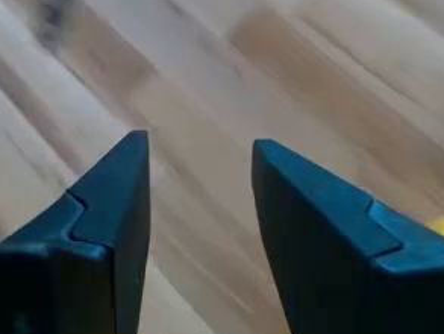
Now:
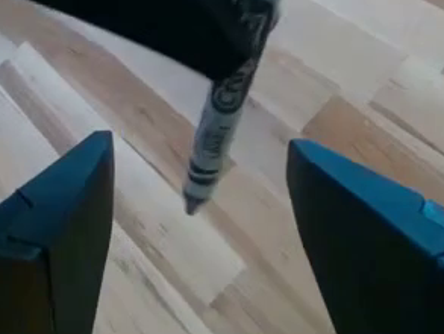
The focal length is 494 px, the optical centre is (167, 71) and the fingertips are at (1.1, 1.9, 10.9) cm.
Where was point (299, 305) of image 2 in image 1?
[211, 208]
